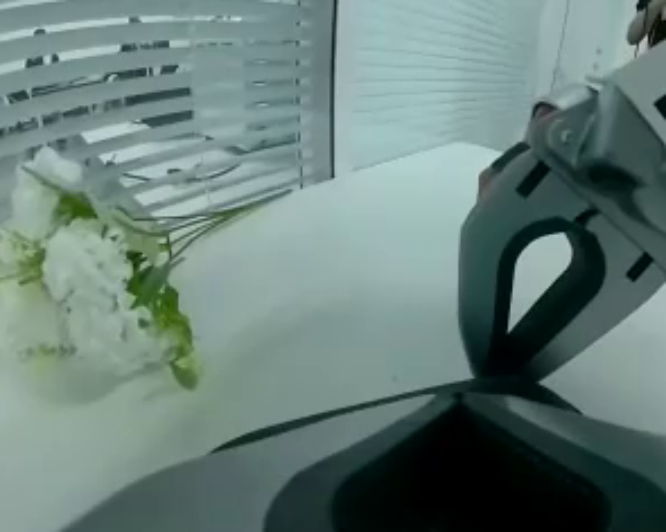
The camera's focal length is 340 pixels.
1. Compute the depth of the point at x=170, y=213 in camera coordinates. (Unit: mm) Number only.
327
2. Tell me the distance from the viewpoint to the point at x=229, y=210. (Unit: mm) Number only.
359
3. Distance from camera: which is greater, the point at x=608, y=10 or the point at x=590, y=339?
point at x=608, y=10
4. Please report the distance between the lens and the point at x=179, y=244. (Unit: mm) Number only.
317
